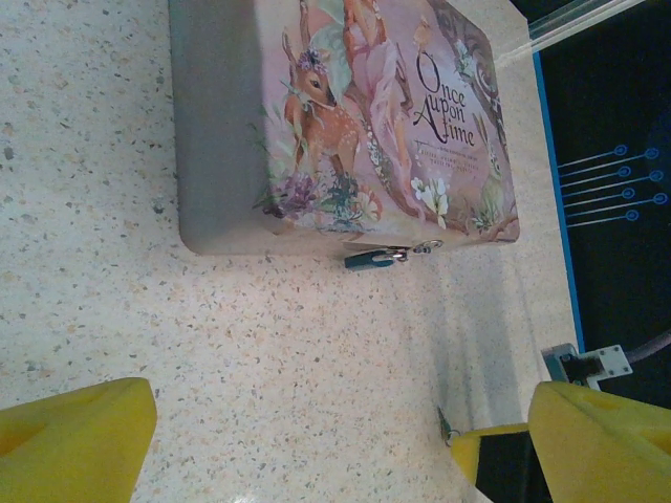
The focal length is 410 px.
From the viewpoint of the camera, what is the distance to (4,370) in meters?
0.16

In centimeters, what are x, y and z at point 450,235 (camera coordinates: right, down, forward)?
(7.0, -1.0, 24.7)

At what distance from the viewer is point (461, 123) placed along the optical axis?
0.924 ft

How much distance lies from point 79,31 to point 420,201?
194 millimetres

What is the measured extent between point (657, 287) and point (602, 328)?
10.3cm

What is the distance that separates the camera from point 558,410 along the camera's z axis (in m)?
0.08

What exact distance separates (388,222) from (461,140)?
0.370 ft

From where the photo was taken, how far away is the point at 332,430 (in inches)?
10.63

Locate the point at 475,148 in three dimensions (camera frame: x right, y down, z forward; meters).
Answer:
(0.100, -0.073, 0.291)

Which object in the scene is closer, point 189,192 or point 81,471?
point 81,471

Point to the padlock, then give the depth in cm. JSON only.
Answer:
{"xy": [369, 258], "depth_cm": 26.9}

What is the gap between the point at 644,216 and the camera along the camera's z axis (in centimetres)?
64.1

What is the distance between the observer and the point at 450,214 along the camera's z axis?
25.1 cm

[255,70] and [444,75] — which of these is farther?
[444,75]

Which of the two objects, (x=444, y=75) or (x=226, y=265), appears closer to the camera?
(x=226, y=265)

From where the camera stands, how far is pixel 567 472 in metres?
0.08

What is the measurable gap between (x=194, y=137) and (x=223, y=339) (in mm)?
108

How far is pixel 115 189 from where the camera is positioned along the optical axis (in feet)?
0.65
